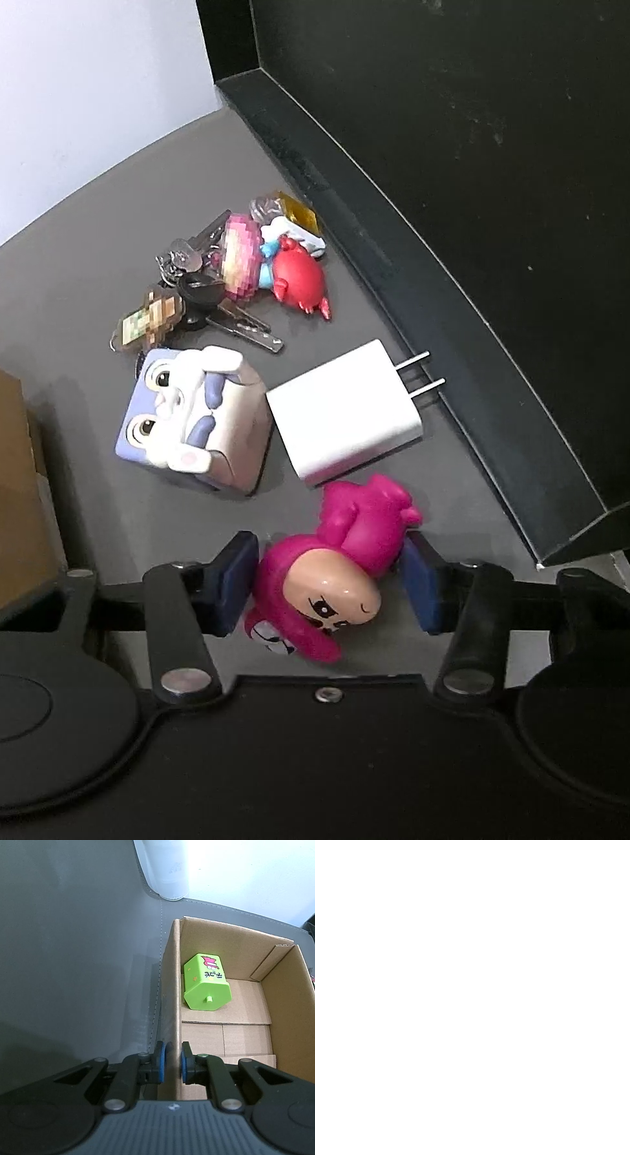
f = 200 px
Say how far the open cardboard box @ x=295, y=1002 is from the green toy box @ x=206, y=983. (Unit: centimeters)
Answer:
It's about 11.2 centimetres.
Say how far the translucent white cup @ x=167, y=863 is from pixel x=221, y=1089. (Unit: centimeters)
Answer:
It's about 29.1 centimetres.
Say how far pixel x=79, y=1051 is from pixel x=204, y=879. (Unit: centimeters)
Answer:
It's about 34.0 centimetres.
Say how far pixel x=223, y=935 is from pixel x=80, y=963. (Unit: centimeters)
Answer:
It's about 14.4 centimetres.
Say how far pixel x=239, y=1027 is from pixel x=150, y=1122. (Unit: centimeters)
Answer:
It's about 21.0 centimetres.
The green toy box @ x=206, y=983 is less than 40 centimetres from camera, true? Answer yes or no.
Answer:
Yes
